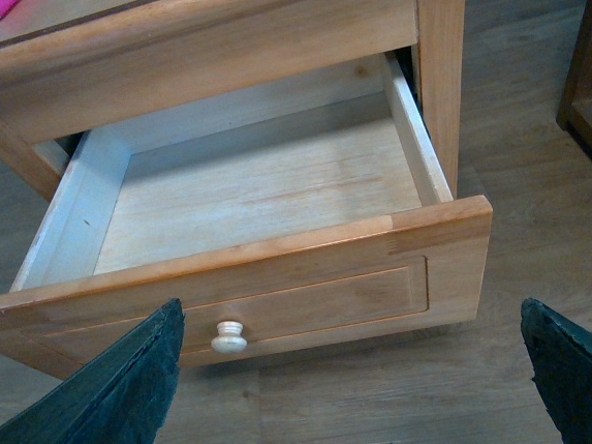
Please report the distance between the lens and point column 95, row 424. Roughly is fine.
0.07 m.
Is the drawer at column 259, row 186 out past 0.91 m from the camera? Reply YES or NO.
NO.
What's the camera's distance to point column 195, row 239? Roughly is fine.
0.41 m.
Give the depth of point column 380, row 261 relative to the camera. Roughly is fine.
0.25 m.
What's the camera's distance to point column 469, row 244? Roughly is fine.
0.24 m.
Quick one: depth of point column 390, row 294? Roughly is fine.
0.28 m.
